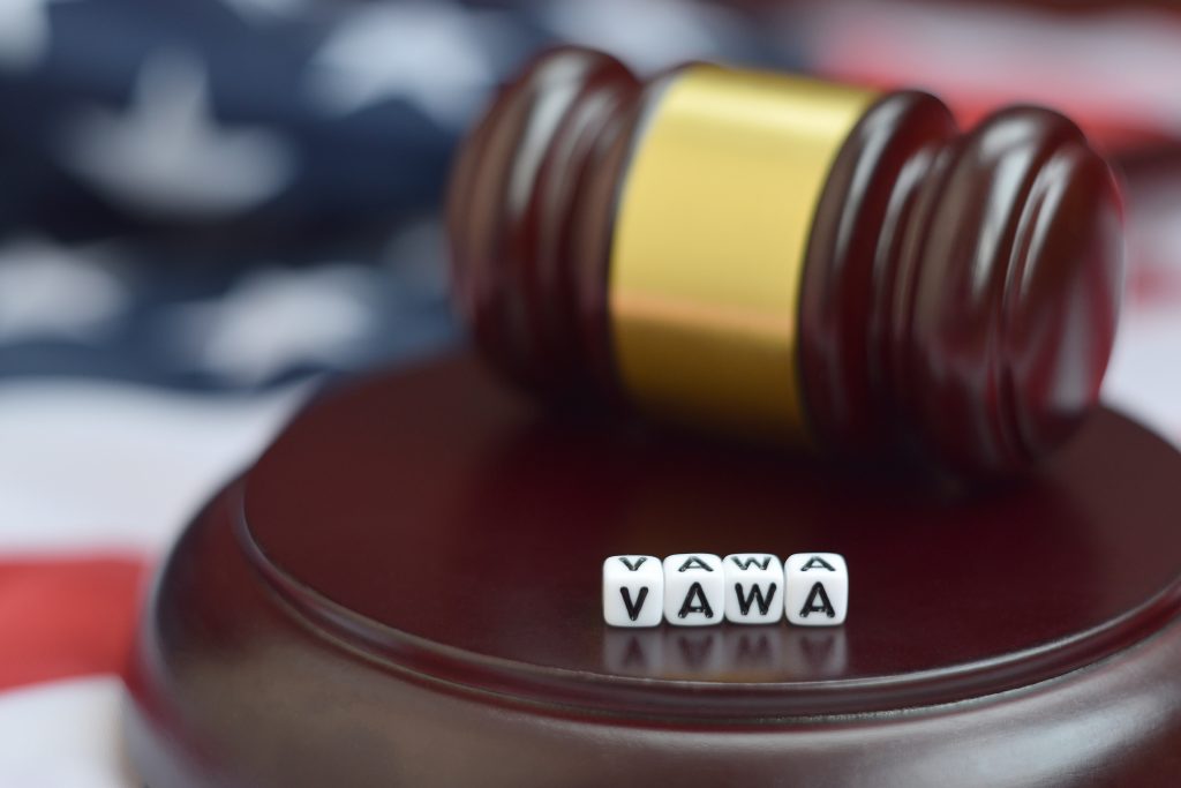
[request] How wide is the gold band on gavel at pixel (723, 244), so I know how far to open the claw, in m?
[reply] 0.023 m
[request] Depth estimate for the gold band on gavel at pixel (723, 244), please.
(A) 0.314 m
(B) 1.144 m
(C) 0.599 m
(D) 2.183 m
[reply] (A) 0.314 m
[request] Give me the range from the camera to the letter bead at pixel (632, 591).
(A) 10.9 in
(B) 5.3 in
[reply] (A) 10.9 in
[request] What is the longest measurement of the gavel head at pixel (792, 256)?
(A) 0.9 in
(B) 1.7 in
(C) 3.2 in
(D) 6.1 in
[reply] (C) 3.2 in
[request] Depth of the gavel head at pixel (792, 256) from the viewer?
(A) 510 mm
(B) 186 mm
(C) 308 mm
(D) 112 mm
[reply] (C) 308 mm
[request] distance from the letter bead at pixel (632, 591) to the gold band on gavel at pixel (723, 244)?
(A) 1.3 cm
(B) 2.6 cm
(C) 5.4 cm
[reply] (C) 5.4 cm
